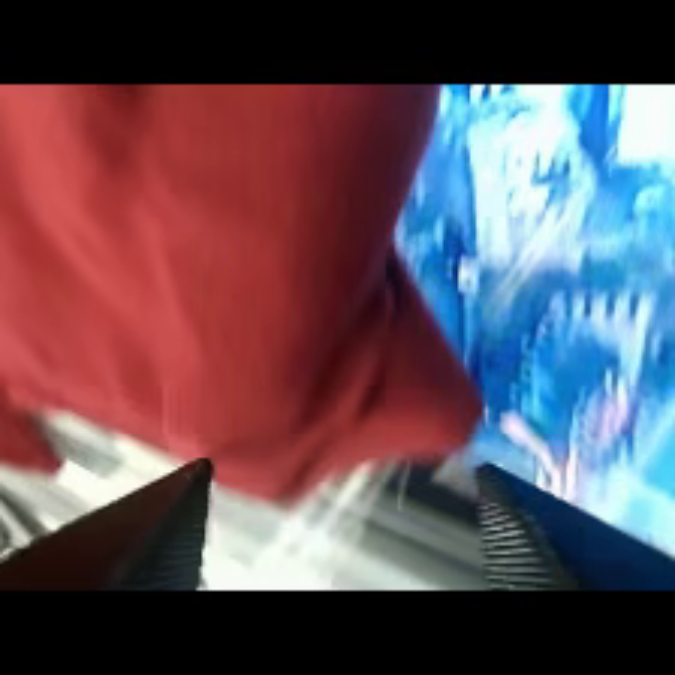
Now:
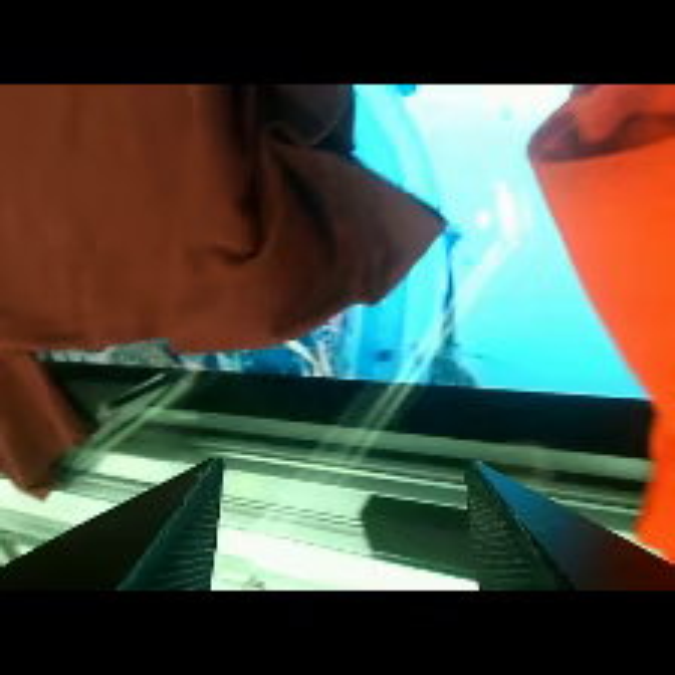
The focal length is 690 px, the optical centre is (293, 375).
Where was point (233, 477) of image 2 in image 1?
[288, 528]
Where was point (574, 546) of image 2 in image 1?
on the gripper
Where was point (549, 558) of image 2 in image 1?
on the gripper
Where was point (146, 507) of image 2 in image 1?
on the gripper
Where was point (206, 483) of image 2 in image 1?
on the gripper
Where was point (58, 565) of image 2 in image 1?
on the gripper
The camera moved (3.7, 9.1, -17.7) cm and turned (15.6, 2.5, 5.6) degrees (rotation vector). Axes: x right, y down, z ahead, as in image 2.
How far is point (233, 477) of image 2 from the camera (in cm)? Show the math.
In image 1: (288, 528)
Lens distortion: small
Without the rotation = (288, 528) rotated by (-15.6, -2.5, -5.6) degrees = (282, 745)
Shift in y = 745 - 477 = 268 px
Pixels from centre = 745 - 375 = 370 px
Depth = (focal length * move down - pixels from centre * move ahead) / shift = (690 * 9.1 - 370 * (-17.7)) / 268 = (6279 - (-6549)) / 268 = 12828 / 268 = 47.9 cm
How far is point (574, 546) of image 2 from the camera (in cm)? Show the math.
In image 1: it moves with the camera, so can't triangulate
Depth by eye ≈ 11.4 cm
